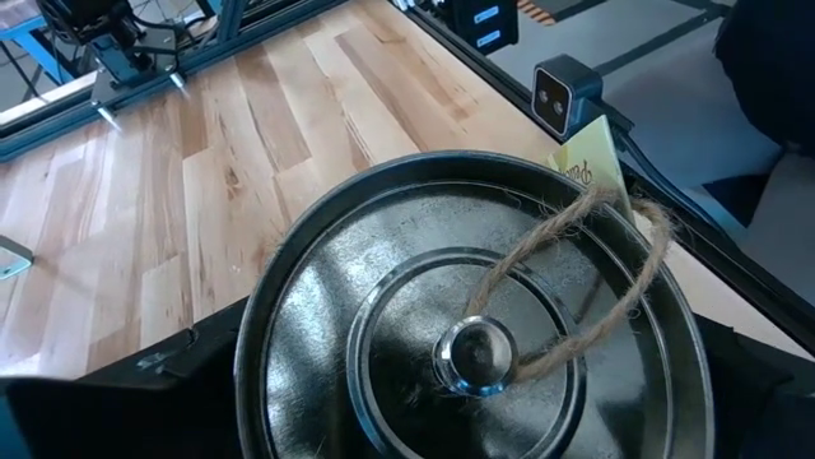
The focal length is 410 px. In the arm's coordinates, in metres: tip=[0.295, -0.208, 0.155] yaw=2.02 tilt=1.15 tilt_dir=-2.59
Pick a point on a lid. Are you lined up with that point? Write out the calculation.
Lid: at (375, 374)
Where the gripper would land, going straight down: (448, 305)
Gap right in the image ≈ -0.010 m
Gap up in the image ≈ -0.032 m
Image right, in the arm's axes = (cos(yaw), sin(yaw)) = (cos(2.02), sin(2.02)) = (-0.434, 0.901)
Image up, in the arm's axes = (-sin(yaw), cos(yaw)) = (-0.901, -0.434)
Move = gap right × image right + gap up × image up = -0.010 × (-0.434, 0.901) + (-0.032) × (-0.901, -0.434) = (0.033, 0.005) m
Target = tip + move = (0.295, -0.208) + (0.033, 0.005) = (0.328, -0.203) m
Length of the move = √(0.033² + 0.005²) = 0.033 m
Lined up (within 0.02 m)? 0.033 ≥ 0.02, so no
